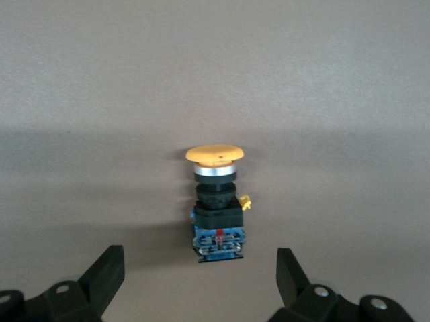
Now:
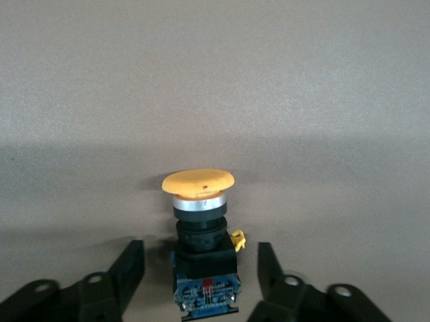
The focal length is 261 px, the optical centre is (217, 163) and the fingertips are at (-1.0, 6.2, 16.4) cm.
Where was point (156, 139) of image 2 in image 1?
[180, 120]
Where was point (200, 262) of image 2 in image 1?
[214, 216]
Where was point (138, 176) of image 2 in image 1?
[165, 148]
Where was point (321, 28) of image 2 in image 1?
[322, 28]
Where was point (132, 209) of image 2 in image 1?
[160, 174]
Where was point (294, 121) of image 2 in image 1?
[295, 108]
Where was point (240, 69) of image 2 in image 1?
[251, 62]
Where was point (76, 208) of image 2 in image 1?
[116, 173]
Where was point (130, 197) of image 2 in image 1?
[159, 165]
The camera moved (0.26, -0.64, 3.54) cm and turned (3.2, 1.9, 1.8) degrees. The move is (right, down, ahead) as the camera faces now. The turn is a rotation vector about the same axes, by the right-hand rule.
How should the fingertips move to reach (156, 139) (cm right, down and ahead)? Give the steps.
In image 1: (180, 120)
Lens distortion: small, but the shift is too small to rely on once the turn is undone
Depth by eye: about 15.2 cm
Right of the camera = (x - centre x) * depth / focal length = (156 - 217) * 15.2 / 261 = -3.6 cm
Down from the camera = (y - centre y) * depth / focal length = (139 - 163) * 15.2 / 261 = -1.4 cm
From the fingertips = (right, down, depth) - fingertips = (-3.6, -1.4, 15.2) - (-1.0, 6.2, 16.4) = (-2.6, -7.6, -1.2) cm
Is that point where the fingertips would close? no
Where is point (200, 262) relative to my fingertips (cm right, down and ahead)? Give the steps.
In image 1: (214, 216)
Lens distortion: small
Without the rotation = (214, 216) rotated by (-3.2, -1.9, -1.8) degrees = (207, 232)
Disparity in y = 232 - 262 = -30 px
Pixels from centre = 232 - 163 = 69 px
Depth = (focal length * move down - pixels from centre * move ahead) / disparity = (261 * (-0.64) - 69 * 3.54) / (-30) = (-167.04 - 244.26) / (-30) = -411.3 / (-30) = 13.7 cm
Right of the camera = (x - centre x) * depth / focal length = (200 - 217) * 13.7 / 261 = -0.9 cm
Down from the camera = (y - centre y) * depth / focal length = (262 - 163) * 13.7 / 261 = 5.2 cm
From the fingertips = (right, down, depth) - fingertips = (-0.9, 5.2, 13.7) - (-1.0, 6.2, 16.4) = (0.1, -1.0, -2.7) cm
Is that point where the fingertips would close? maybe
